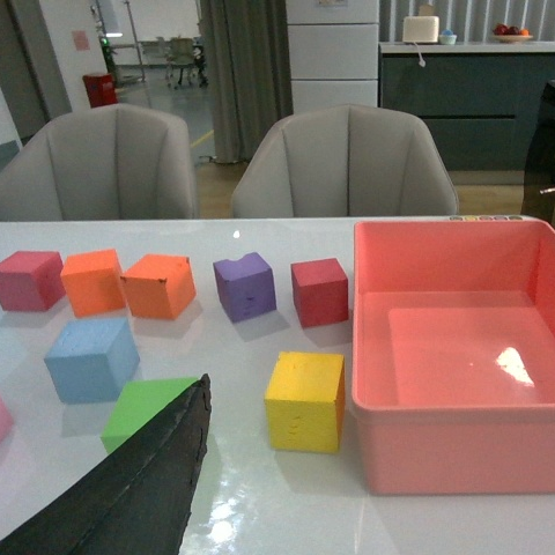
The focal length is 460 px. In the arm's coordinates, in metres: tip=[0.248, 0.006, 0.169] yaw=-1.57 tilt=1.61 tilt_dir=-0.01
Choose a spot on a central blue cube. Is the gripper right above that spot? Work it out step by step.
Central blue cube: pixel (91, 357)
Going straight down, the gripper lands: below the picture
Offset right in the picture: about -0.255 m
Offset up in the picture: about 0.274 m
Picture right, in the arm's axes = (cos(yaw), sin(yaw)) = (cos(-1.57), sin(-1.57)) = (0.001, -1.000)
Picture up, in the arm's axes = (-sin(yaw), cos(yaw)) = (1.000, 0.001)
Move = offset right * picture right + offset up * picture up = -0.255 * (0.001, -1.000) + 0.274 * (1.000, 0.001) = (0.274, 0.255) m
Goal = tip + move = (0.248, 0.006) + (0.274, 0.255) = (0.522, 0.261) m
Distance to move = sqrt(0.274^2 + 0.255^2) = 0.374 m
Lined up (within 0.02 m)? 0.374 >= 0.02, so no
